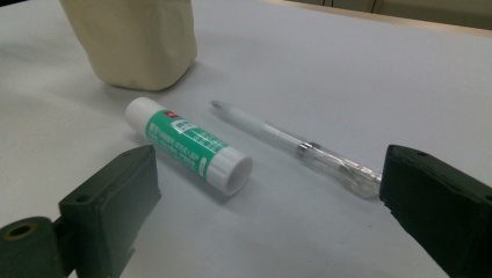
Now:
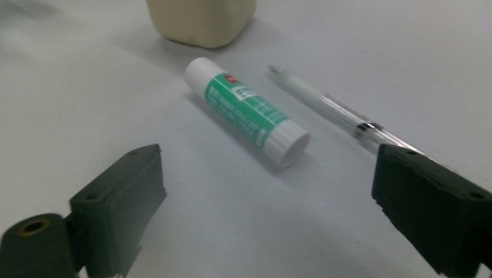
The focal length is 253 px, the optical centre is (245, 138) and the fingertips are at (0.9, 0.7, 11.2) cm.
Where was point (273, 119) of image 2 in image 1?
[213, 148]
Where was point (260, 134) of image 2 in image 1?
[201, 164]
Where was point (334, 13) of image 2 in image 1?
[269, 54]
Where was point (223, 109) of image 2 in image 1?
[164, 144]
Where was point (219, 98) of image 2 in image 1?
[159, 133]
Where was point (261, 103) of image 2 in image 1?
[201, 133]
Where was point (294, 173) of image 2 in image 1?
[241, 200]
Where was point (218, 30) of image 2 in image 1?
[160, 73]
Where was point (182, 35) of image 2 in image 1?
[124, 80]
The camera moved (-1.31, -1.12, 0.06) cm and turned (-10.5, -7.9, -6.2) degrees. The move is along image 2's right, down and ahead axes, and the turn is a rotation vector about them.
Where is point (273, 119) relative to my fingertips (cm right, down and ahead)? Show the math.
In image 1: (213, 148)
Lens distortion: small
Corrected for the turn = (213, 148) rotated by (10.5, 7.9, 6.2) degrees = (250, 100)
Shift in x = 250 - 273 = -23 px
Pixels from centre = 250 - 245 = 5 px
Depth = (focal length * move right - pixels from centre * move ahead) / shift = (253 * (-1.31) - 5 * 0.06) / (-23) = (-331.43 - 0.3) / (-23) = -331.73 / (-23) = 14.4 cm
Right of the camera = (x - centre x) * depth / focal length = (273 - 245) * 14.4 / 253 = 1.6 cm
Down from the camera = (y - centre y) * depth / focal length = (119 - 138) * 14.4 / 253 = -1.1 cm
From the fingertips = (right, down, depth) - fingertips = (1.6, -1.1, 14.4) - (0.9, 0.7, 11.2) = (0.7, -1.8, 3.2) cm
Between the fingers? no
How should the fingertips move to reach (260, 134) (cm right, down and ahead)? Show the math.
In image 1: (201, 164)
Lens distortion: small
Corrected for the turn = (201, 164) rotated by (10.5, 7.9, 6.2) degrees = (236, 115)
Shift in x = 236 - 260 = -24 px
Pixels from centre = 236 - 245 = -9 px
Depth = (focal length * move right - pixels from centre * move ahead) / shift = (253 * (-1.31) - (-9) * 0.06) / (-24) = (-331.43 - (-0.54)) / (-24) = -330.89 / (-24) = 13.8 cm
Right of the camera = (x - centre x) * depth / focal length = (260 - 245) * 13.8 / 253 = 0.8 cm
Down from the camera = (y - centre y) * depth / focal length = (134 - 138) * 13.8 / 253 = -0.2 cm
From the fingertips = (right, down, depth) - fingertips = (0.8, -0.2, 13.8) - (0.9, 0.7, 11.2) = (-0.1, -0.9, 2.6) cm
Between the fingers? no
